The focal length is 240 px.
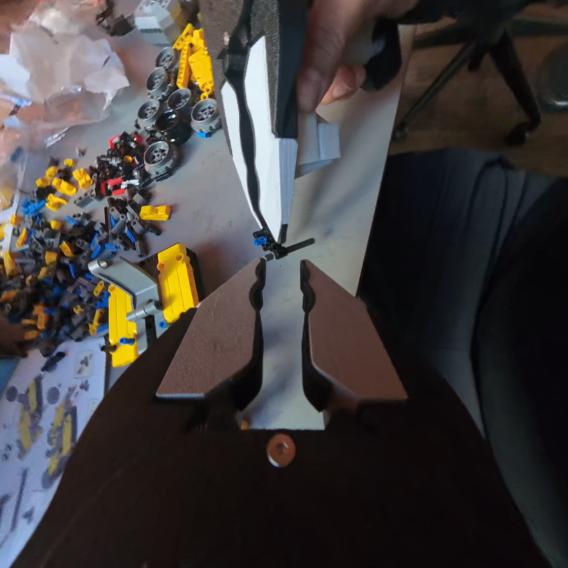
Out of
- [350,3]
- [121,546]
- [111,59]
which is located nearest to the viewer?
[121,546]

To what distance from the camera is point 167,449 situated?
50 millimetres

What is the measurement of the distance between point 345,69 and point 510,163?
0.769 feet

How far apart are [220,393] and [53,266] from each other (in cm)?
29.4

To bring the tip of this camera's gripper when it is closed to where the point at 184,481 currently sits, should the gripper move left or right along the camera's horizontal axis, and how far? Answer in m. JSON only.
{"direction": "left", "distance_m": 0.019}

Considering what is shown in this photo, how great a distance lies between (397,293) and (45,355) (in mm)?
354

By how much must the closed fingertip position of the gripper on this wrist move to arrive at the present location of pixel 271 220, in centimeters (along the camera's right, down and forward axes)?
(-0.8, -2.7, 0.6)

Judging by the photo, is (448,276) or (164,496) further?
(448,276)

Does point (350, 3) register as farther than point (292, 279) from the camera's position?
No

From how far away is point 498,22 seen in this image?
67.8 cm

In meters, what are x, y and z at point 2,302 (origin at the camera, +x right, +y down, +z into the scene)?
(-0.309, 0.020, 0.262)

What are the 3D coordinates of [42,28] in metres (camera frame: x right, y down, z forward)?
(-0.286, -0.303, 0.283)

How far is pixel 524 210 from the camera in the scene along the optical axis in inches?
8.70

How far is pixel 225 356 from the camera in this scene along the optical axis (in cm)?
7.5

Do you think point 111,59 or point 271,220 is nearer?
point 271,220

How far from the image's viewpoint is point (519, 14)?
2.485 feet

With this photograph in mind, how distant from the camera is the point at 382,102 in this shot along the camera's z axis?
20.9 cm

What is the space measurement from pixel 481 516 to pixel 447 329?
213 mm

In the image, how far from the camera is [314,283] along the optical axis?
109 mm

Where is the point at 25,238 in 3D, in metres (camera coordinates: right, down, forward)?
(-0.302, -0.053, 0.279)

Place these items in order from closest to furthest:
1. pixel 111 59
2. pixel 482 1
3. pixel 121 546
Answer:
pixel 121 546 → pixel 482 1 → pixel 111 59

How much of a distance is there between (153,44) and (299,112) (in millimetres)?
367

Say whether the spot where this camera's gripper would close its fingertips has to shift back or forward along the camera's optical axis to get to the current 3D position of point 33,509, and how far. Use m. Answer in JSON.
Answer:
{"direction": "forward", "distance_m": 0.022}

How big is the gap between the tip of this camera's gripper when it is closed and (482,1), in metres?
0.212

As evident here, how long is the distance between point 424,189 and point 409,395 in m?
0.266

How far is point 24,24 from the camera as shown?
288mm

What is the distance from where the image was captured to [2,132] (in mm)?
322
